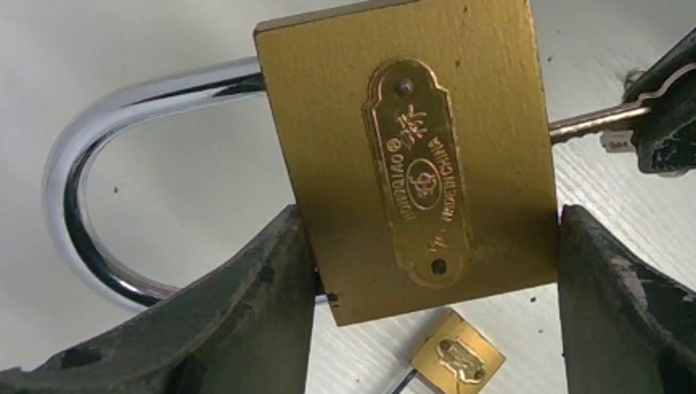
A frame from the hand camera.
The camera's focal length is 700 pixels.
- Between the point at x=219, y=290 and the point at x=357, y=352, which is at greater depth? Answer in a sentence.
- Between the point at x=219, y=290 and the point at x=357, y=352, the greater distance from the camera belongs to the point at x=357, y=352.
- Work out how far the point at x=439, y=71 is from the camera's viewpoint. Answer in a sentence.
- The distance between the lens and the point at x=439, y=71 is 4.9 inches.
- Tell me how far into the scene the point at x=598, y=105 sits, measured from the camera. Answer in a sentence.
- In this image, the depth of the point at x=598, y=105 is roughly 10.9 inches.
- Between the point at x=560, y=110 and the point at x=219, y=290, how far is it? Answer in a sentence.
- The point at x=219, y=290 and the point at x=560, y=110 sit about 8.2 inches from each other.
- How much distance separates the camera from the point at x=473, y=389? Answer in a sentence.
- The z-distance from the camera to the point at x=473, y=389 is 10.5 inches.
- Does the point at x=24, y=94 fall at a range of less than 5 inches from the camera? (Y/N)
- N
